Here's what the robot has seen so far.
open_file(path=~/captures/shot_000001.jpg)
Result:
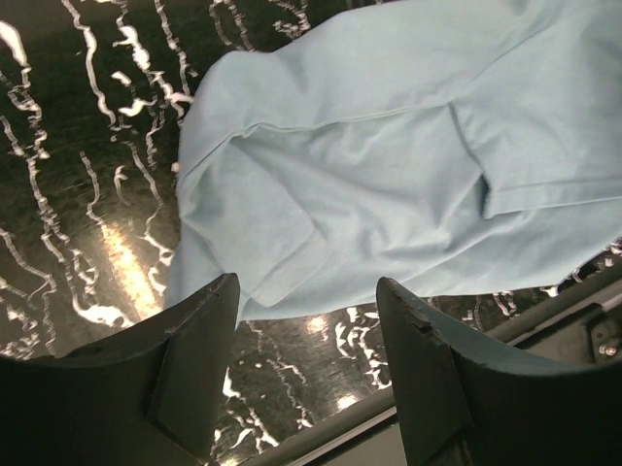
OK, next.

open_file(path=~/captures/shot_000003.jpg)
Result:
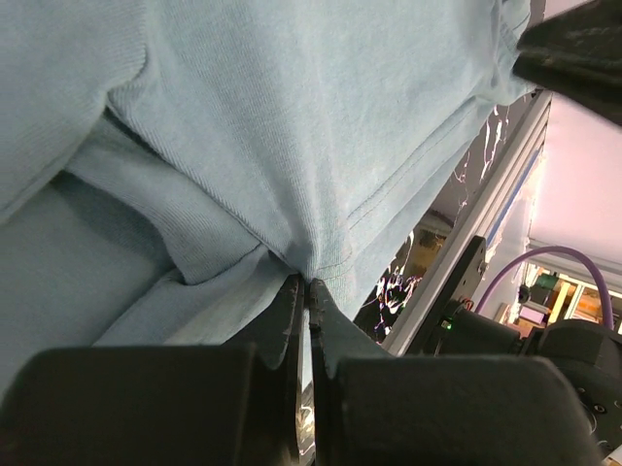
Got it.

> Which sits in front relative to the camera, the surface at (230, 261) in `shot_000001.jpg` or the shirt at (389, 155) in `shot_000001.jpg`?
surface at (230, 261) in `shot_000001.jpg`
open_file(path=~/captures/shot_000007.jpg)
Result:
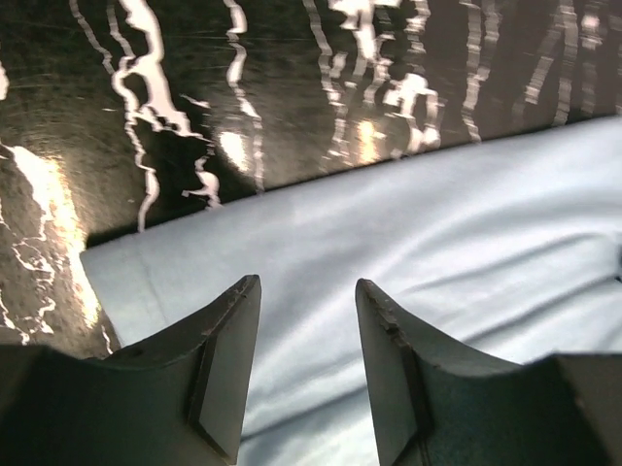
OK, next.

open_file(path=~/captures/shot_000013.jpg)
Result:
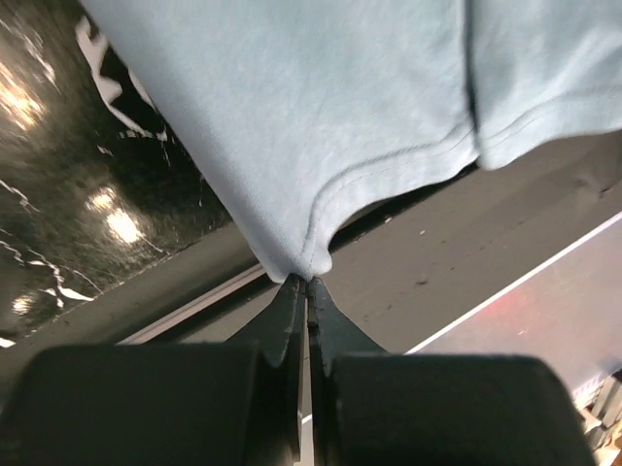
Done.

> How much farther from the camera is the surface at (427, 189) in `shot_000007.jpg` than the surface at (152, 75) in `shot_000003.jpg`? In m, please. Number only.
0.134
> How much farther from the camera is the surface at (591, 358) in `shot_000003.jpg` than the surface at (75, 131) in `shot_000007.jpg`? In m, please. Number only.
0.112
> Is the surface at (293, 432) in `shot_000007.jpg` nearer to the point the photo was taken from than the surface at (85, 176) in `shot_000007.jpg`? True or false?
False.
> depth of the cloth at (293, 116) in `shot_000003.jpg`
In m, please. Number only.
0.119
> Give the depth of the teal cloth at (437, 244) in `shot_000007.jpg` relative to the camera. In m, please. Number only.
0.240
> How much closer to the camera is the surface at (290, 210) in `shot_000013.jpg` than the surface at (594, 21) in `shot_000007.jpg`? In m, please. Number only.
0.085
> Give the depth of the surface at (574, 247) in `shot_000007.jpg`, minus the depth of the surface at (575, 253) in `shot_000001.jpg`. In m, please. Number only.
-0.070
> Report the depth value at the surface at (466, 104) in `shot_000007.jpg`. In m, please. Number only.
0.218
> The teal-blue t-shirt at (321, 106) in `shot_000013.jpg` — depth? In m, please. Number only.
0.145
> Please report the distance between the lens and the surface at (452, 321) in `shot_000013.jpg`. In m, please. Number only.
0.279
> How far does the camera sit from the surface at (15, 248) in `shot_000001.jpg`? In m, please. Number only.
0.254
